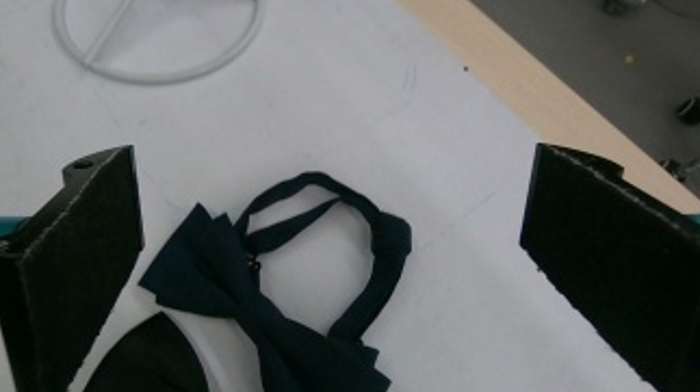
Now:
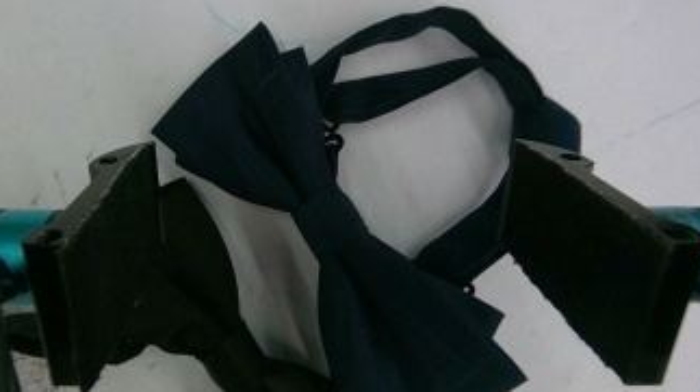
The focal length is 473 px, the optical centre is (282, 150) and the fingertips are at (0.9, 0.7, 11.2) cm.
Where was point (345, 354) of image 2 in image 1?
out of view
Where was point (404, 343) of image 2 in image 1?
[316, 382]
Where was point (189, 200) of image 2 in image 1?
[168, 325]
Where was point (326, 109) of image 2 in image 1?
[247, 247]
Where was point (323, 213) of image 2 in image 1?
[252, 308]
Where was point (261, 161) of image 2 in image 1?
[209, 286]
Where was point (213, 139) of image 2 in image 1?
[178, 280]
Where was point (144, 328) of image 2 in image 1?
out of view
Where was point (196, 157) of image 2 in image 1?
[169, 294]
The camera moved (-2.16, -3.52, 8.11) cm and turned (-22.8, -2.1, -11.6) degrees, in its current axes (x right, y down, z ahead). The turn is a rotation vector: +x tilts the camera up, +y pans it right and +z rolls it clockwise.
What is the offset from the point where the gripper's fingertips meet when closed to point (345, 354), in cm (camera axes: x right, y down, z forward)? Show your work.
In image 1: out of view, so can't triangulate
Depth by eye ≈ 12.5 cm
Right of the camera = (x - centre x) × depth / focal length = (345 - 282) × 12.5 / 473 = 1.7 cm
Down from the camera = (y - centre y) × depth / focal length = (354 - 150) × 12.5 / 473 = 5.4 cm
From the fingertips = (right, down, depth) - fingertips = (1.7, 5.4, 12.5) - (0.9, 0.7, 11.2) = (0.8, 4.7, 1.3) cm
Would closing now pinch that exact spot? no
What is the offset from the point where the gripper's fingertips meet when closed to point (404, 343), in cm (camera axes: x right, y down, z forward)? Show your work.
In image 1: (316, 382)
Lens distortion: small
Corrected for the turn = (316, 382) rotated by (22.8, 2.1, 11.6) degrees = (305, 182)
Disparity in y = 182 - 343 = -161 px
Pixels from centre = 182 - 150 = 32 px
Depth = (focal length × move down - pixels from centre × move ahead) / disparity = (473 × (-3.52) - 32 × 8.11) / (-161) = (-1664.96 - 259.52) / (-161) = -1924.48 / (-161) = 12.0 cm
Right of the camera = (x - centre x) × depth / focal length = (404 - 282) × 12.0 / 473 = 3.1 cm
Down from the camera = (y - centre y) × depth / focal length = (343 - 150) × 12.0 / 473 = 4.9 cm
From the fingertips = (right, down, depth) - fingertips = (3.1, 4.9, 12.0) - (0.9, 0.7, 11.2) = (2.2, 4.2, 0.8) cm
Would closing now pinch that exact spot? no
